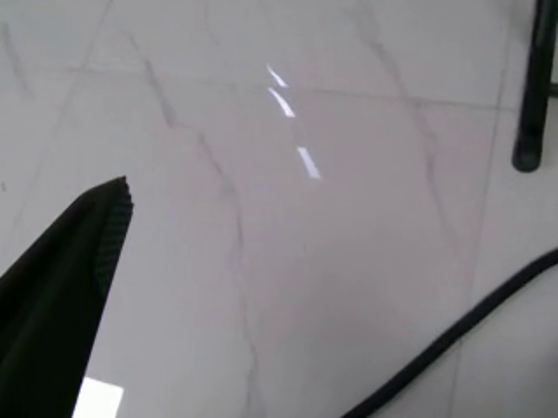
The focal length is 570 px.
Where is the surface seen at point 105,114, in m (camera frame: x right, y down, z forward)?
(-0.322, -0.176, 1.074)

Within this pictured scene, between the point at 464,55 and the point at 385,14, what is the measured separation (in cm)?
16.3

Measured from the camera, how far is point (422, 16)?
3.232 feet

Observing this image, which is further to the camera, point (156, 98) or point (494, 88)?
point (156, 98)

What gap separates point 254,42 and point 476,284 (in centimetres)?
58.2

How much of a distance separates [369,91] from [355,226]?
0.789 feet

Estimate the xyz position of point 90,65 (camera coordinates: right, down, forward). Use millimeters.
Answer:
(-368, -280, 1125)

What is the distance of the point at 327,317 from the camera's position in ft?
2.77

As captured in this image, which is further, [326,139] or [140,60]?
[140,60]

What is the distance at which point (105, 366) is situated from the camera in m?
0.90

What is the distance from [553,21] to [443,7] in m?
0.22

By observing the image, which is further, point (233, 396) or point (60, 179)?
point (60, 179)

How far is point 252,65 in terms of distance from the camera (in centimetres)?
103.5

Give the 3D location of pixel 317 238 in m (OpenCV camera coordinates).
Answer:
(0.061, 0.047, 0.890)

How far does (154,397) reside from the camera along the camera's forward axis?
0.87m

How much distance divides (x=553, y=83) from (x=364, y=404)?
577 mm

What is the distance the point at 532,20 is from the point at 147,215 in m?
0.72

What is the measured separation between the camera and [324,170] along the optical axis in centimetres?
92.8

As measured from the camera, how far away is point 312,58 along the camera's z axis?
1.01 meters

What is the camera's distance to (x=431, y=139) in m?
0.90

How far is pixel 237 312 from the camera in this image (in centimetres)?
88.1
